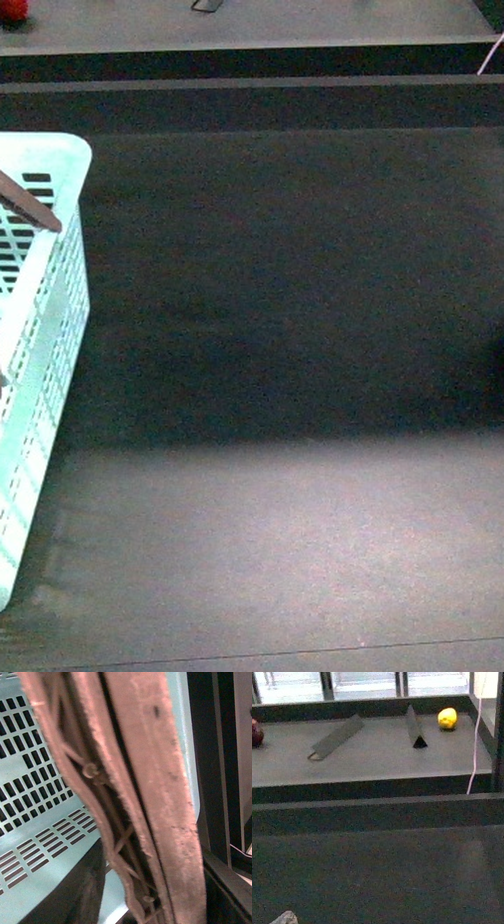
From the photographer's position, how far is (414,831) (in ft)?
2.865

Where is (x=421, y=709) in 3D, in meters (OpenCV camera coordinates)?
(0.173, -0.348, 1.592)

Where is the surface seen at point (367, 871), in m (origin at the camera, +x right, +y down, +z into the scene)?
(-0.020, 0.141, 0.762)

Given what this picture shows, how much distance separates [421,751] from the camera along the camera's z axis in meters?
1.266

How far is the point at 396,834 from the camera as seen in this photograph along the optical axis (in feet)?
2.832

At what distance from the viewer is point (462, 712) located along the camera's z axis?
5.175ft

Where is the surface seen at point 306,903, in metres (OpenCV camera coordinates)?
(-0.125, 0.185, 0.696)

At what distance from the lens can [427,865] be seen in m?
0.758

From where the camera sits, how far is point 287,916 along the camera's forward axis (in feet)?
0.315

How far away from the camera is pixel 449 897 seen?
2.210ft

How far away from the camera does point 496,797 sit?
843 millimetres

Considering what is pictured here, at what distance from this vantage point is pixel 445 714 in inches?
56.44
